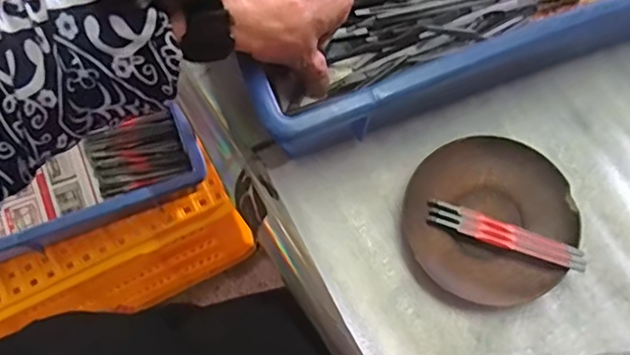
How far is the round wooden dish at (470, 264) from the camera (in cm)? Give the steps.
Endpoints: (399, 222), (581, 222)
Actual span ≈ 12.3 cm
Apparent span = 581 - 399 = 182 px
Focal length ≈ 540 px
Distance from the camera = focal length · actual span / apparent span = 540 · 12.3 / 182 = 36.5 cm
